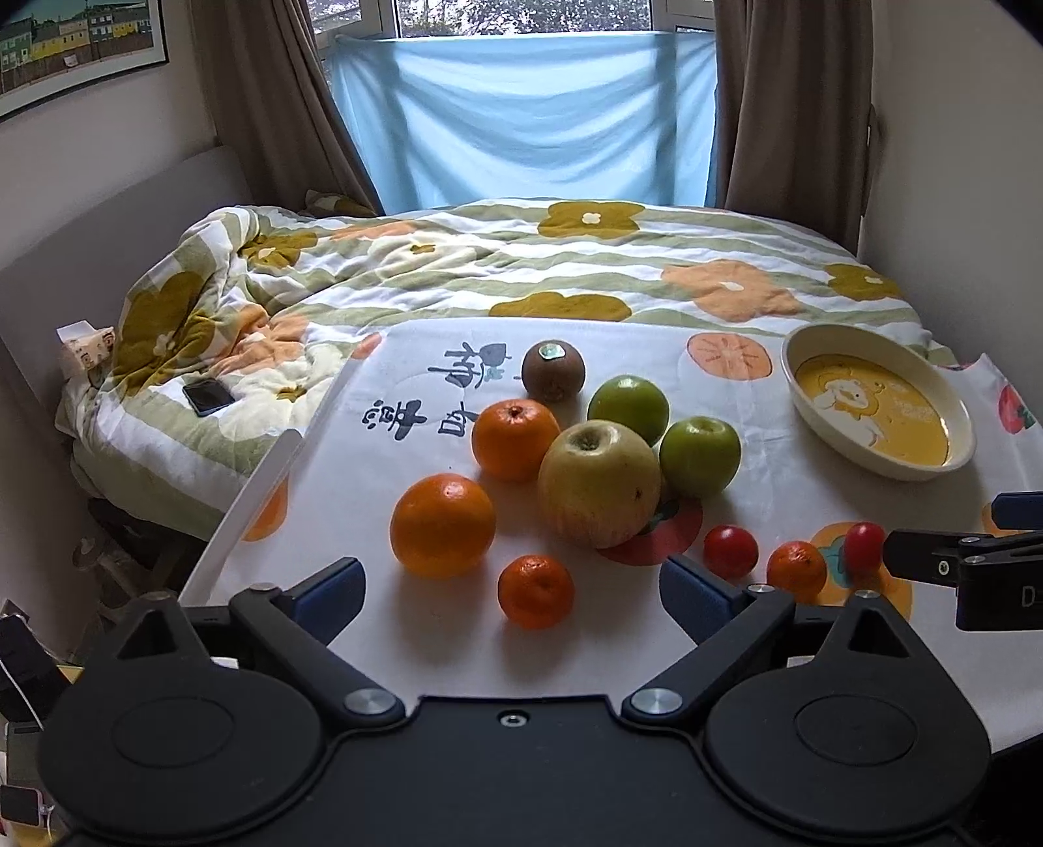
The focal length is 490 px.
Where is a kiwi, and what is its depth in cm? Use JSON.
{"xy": [552, 365], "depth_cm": 35.6}
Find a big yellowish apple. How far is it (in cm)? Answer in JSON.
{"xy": [599, 481], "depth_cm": 24.9}
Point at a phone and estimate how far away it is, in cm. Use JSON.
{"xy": [208, 395], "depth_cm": 76.9}
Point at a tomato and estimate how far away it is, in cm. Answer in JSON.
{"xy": [729, 551], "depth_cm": 24.5}
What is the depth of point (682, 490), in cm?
28.7
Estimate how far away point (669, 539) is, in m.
0.28
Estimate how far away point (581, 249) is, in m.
1.04
